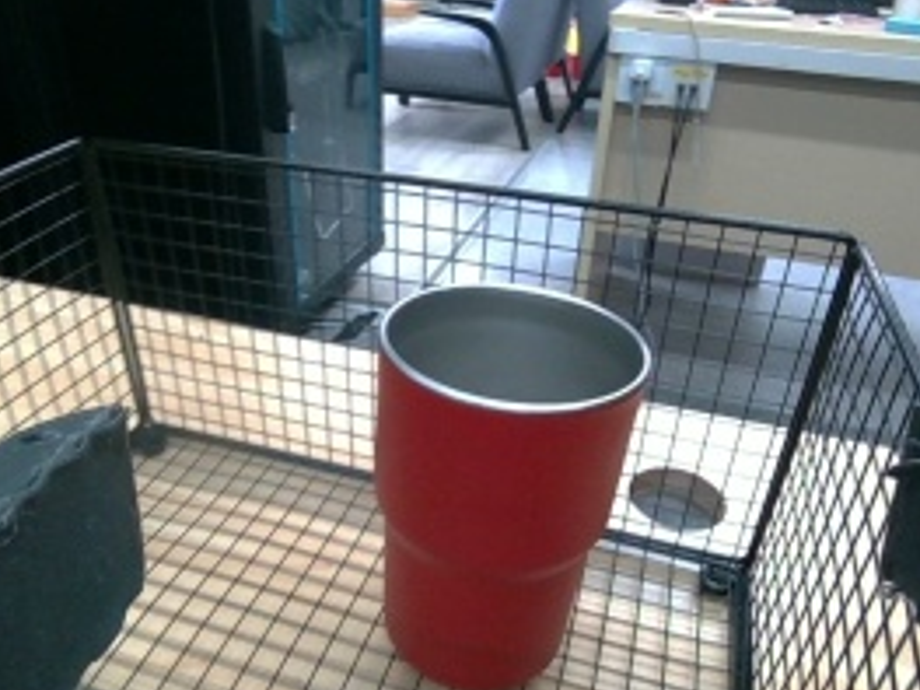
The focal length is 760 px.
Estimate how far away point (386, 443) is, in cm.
24.0
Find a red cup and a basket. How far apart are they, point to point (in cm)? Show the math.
Red cup: pixel (515, 366), depth ≈ 28.6 cm
Basket: pixel (110, 278), depth ≈ 37.3 cm
Difference in the image plane ≈ 19.6 cm
Depth difference = 37.3 - 28.6 = 8.7 cm
Straight-line distance = sqrt(difference in the image plane^2 + depth difference^2) = sqrt(19.6^2 + 8.7^2) = 21.4 cm
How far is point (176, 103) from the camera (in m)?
1.359
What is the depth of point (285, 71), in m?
1.511
